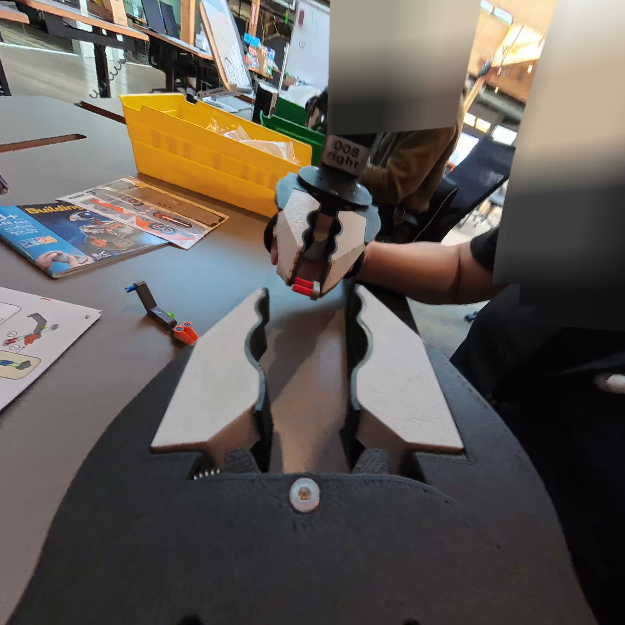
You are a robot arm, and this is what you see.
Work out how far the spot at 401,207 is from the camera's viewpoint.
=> 1.008m, roughly.
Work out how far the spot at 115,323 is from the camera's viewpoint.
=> 0.226m, roughly.
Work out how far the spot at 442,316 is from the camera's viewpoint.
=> 2.034m, roughly.
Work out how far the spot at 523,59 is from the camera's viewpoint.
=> 4.768m, roughly.
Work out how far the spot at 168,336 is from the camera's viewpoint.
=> 0.235m, roughly.
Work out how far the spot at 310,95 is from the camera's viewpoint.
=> 1.459m, roughly.
